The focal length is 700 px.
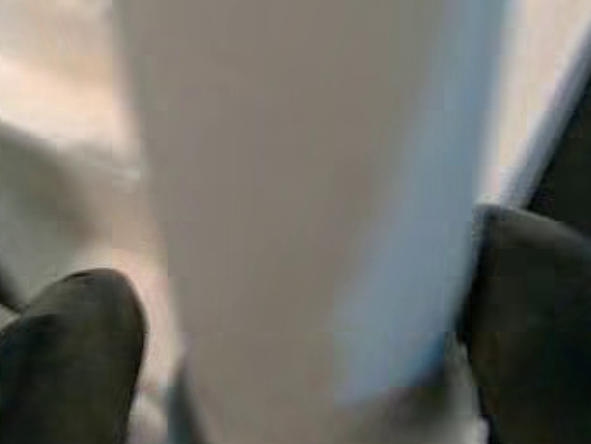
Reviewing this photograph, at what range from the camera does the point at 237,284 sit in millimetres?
72

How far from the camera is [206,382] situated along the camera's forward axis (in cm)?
8.5

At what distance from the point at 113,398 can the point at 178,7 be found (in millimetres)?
42

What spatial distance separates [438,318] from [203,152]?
0.03m

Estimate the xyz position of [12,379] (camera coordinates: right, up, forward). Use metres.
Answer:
(-0.027, -0.015, 0.066)

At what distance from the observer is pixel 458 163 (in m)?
0.07

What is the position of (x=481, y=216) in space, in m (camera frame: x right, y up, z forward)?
(0.023, 0.001, 0.089)

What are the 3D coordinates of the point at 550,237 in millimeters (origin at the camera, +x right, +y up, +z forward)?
(30, -2, 86)

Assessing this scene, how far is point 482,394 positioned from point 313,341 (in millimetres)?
23

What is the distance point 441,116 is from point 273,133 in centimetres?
1.5

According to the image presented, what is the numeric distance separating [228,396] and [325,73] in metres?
0.04

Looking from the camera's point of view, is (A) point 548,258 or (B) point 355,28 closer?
(B) point 355,28

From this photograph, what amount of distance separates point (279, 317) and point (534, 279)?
2.8cm

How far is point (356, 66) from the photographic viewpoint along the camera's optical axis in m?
0.06

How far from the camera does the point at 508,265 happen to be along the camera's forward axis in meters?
0.08

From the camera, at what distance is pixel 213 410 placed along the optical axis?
0.09 metres

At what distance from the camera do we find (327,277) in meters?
0.07

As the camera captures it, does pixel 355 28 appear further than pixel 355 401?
No

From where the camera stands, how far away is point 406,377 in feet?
0.27

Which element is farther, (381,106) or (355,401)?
(355,401)

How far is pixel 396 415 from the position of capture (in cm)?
8.4
